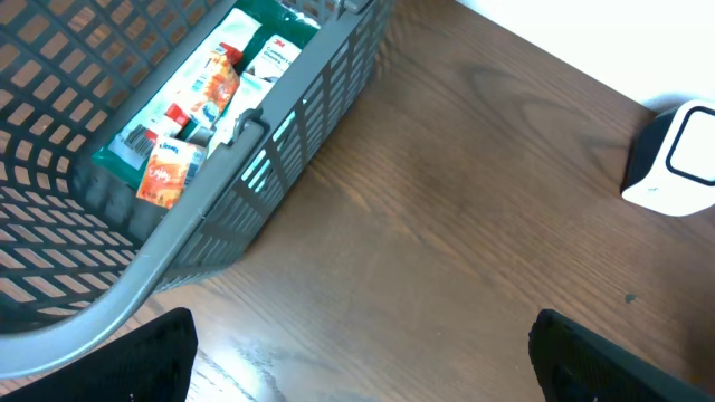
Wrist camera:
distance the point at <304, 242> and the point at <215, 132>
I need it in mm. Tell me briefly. About 170 millimetres, straight-line.
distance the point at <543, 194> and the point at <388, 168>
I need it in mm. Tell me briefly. About 212 millimetres, straight-line.
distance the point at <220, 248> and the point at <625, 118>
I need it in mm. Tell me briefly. About 568 millimetres, straight-line.
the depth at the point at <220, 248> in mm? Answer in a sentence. It's roughly 317 millimetres from the lens.
